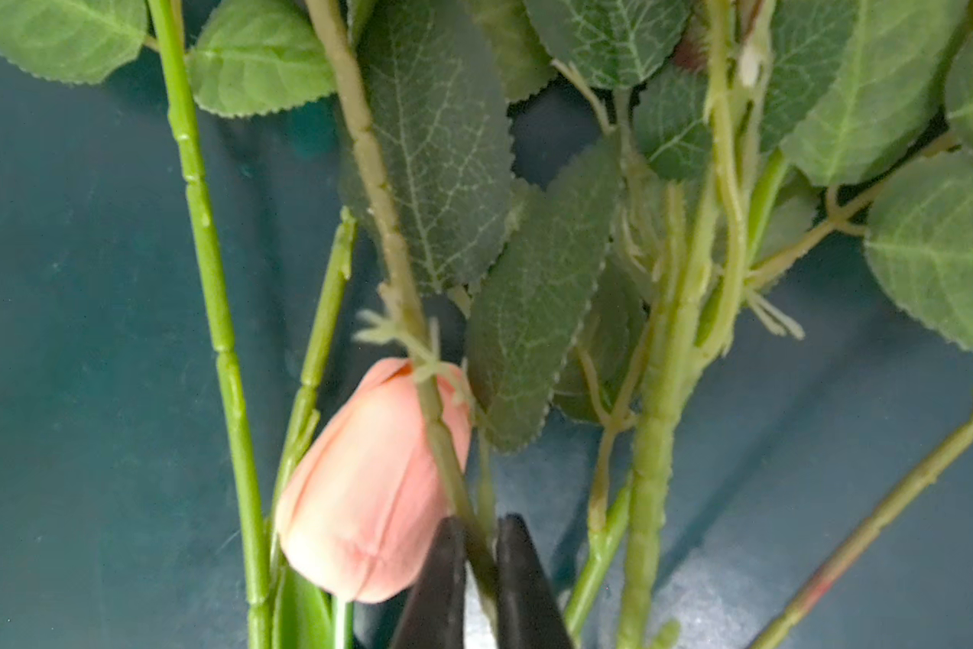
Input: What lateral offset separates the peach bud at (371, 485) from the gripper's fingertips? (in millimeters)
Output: 19 millimeters to the left
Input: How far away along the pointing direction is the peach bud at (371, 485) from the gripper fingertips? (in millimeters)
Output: 8 millimeters
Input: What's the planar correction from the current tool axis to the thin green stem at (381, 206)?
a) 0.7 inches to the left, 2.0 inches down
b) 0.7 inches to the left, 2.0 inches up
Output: b)
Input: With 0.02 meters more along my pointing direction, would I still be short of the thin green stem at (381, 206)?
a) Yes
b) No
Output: a)
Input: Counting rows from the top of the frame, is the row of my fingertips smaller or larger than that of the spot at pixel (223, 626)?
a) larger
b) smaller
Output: b)
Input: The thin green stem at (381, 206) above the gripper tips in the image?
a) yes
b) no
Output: a)
